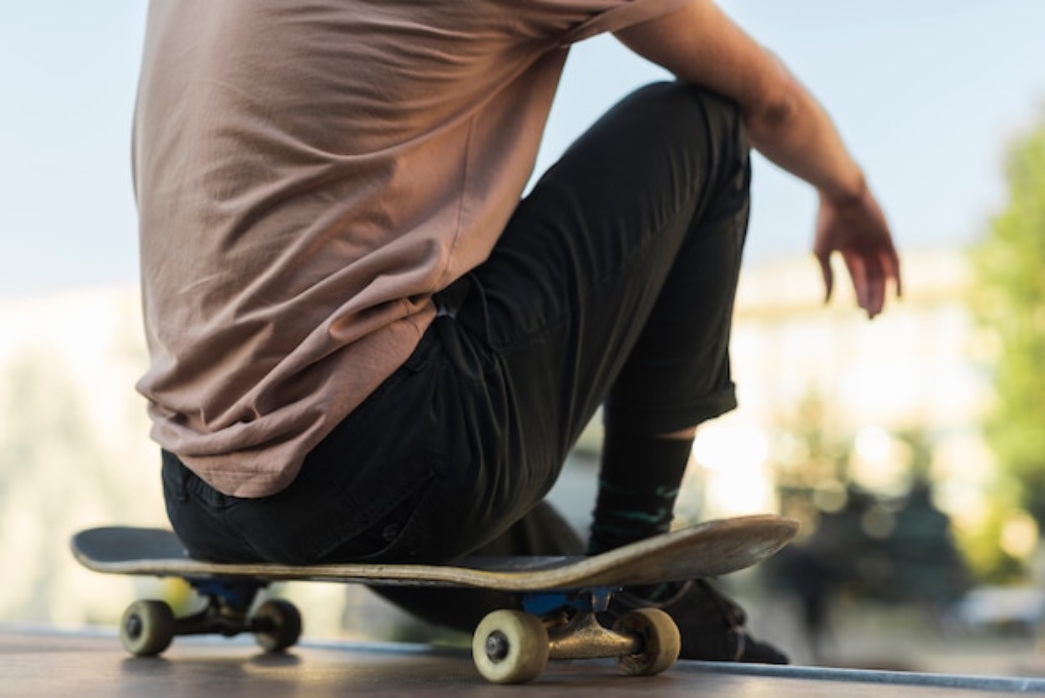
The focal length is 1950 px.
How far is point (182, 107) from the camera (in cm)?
184.3
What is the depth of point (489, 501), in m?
1.802
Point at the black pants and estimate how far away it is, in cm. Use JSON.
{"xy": [525, 359], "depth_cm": 181.0}
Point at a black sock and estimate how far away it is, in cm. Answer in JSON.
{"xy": [636, 488], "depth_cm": 203.9}
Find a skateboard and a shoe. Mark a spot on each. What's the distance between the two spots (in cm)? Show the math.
Skateboard: pixel (496, 635), depth ≈ 176.6 cm
Shoe: pixel (703, 623), depth ≈ 210.1 cm
Difference across the image ≈ 22.1 cm
Depth difference = 210.1 - 176.6 = 33.5 cm
Distance = √(difference across the image² + depth difference²) = √(22.1² + 33.5²) = 40.1 cm
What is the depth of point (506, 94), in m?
1.896
